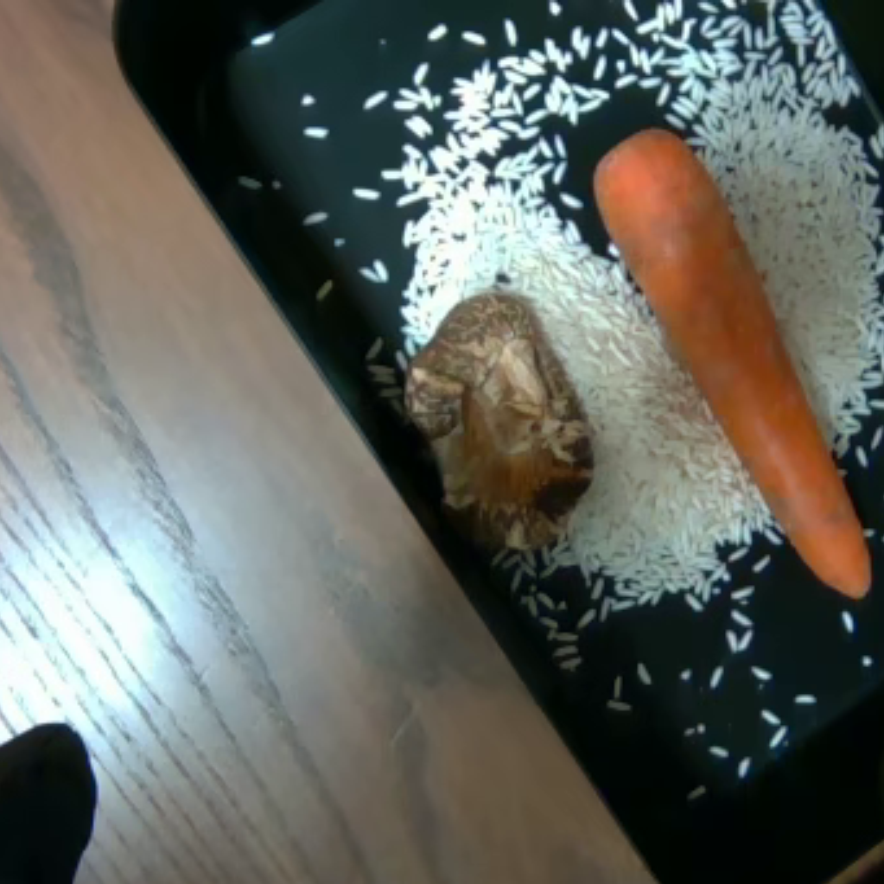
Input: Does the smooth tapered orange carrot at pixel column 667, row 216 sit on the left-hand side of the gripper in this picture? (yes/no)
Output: no
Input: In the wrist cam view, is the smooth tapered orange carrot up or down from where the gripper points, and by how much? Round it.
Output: up: 4 cm
